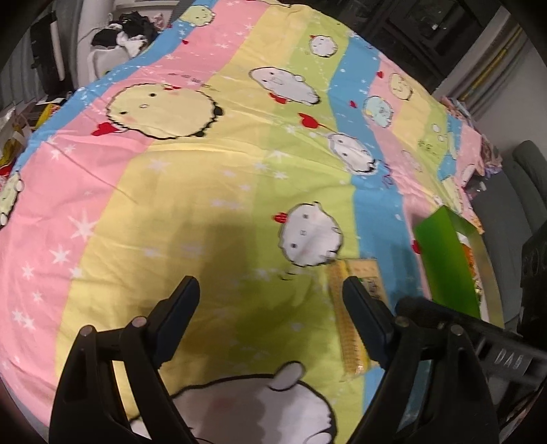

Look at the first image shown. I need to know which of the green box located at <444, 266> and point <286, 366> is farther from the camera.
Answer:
the green box located at <444, 266>
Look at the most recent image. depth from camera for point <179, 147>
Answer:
~7.2 inches
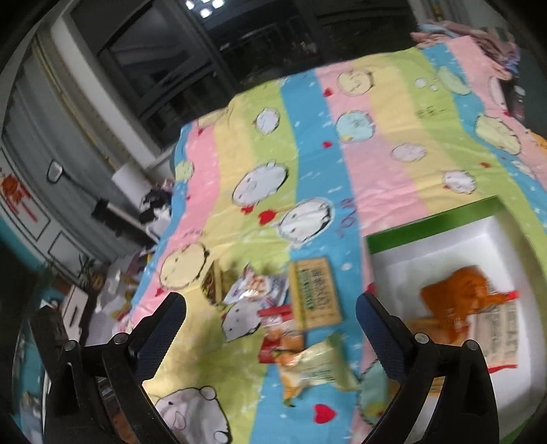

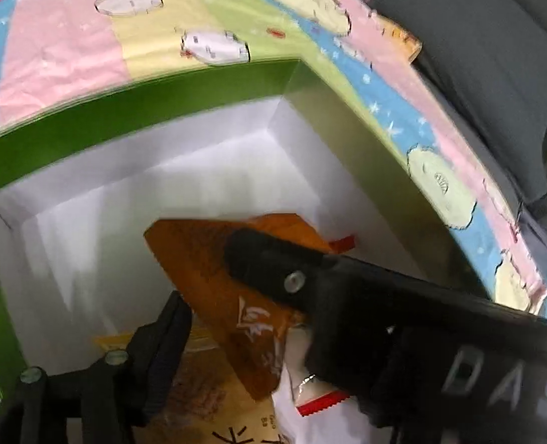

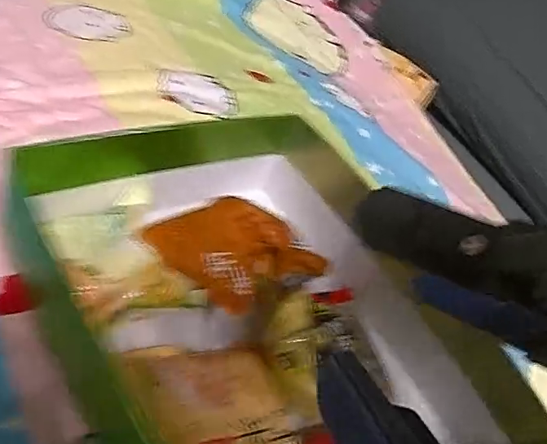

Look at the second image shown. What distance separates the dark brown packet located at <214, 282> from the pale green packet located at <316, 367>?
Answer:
~7.9 inches
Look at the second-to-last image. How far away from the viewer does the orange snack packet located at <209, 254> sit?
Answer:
~4.4 inches
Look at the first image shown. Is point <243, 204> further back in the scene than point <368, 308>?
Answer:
yes
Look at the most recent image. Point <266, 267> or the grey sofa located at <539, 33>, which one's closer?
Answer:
point <266, 267>
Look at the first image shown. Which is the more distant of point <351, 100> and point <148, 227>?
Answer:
point <351, 100>
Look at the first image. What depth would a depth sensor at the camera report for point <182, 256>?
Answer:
~5.5 inches
